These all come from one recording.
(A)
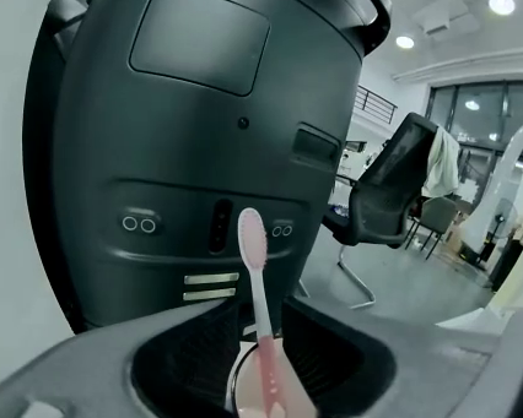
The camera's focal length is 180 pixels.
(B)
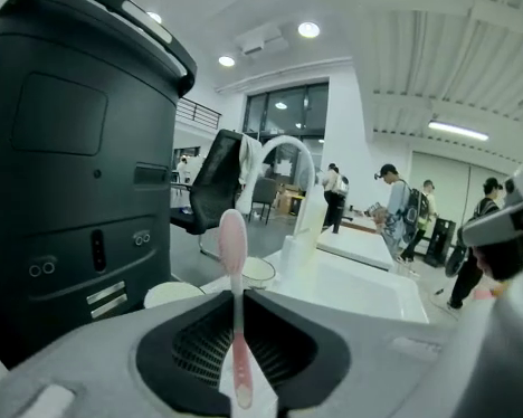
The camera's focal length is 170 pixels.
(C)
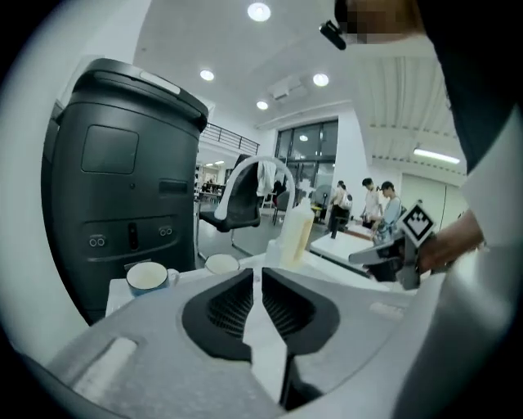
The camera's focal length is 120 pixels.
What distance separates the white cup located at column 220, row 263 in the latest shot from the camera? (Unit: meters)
About 0.256 metres from the camera.

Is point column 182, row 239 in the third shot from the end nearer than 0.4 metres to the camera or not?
Yes.

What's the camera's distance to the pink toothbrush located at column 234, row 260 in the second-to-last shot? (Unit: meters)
It's about 0.099 metres away.

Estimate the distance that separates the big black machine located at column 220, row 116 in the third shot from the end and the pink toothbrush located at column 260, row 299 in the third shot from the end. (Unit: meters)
I get 0.211 metres.

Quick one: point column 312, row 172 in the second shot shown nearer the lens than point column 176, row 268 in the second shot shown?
Yes.

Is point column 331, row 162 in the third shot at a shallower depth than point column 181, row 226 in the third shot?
No.

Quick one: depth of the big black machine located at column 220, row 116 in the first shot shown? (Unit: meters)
0.217 metres from the camera.

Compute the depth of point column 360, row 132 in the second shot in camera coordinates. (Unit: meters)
Roughly 4.076 metres from the viewpoint.

